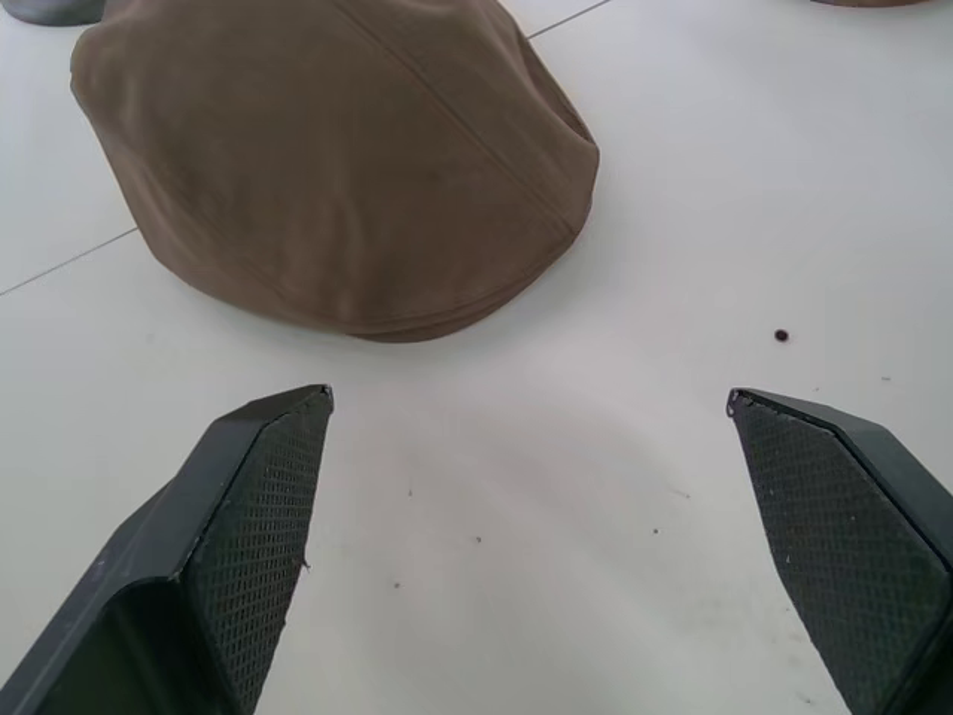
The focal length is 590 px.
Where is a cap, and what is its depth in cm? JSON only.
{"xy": [335, 157], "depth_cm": 21.8}
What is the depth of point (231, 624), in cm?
6.4
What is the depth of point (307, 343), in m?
0.240
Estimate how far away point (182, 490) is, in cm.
6.5
